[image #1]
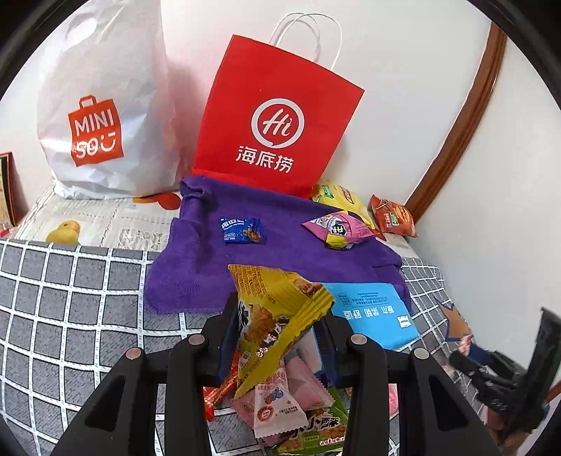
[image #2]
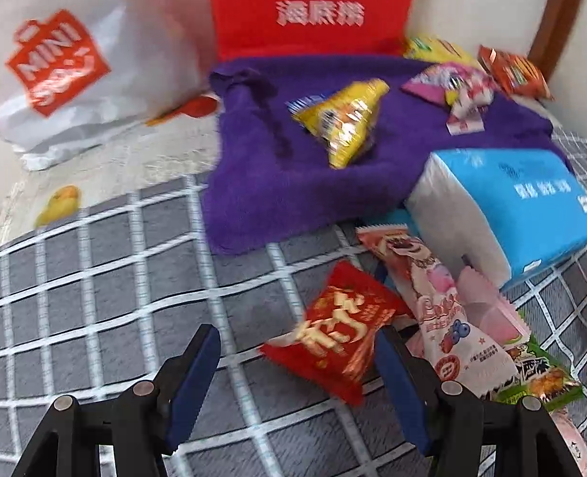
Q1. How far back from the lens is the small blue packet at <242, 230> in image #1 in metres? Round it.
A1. 0.29

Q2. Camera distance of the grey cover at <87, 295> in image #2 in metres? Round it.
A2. 0.15

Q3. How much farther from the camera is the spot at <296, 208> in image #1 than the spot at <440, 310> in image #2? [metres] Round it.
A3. 0.27

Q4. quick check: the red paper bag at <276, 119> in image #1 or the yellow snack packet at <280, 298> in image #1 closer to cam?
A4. yellow snack packet

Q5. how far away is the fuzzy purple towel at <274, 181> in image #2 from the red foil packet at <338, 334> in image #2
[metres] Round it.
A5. 0.09

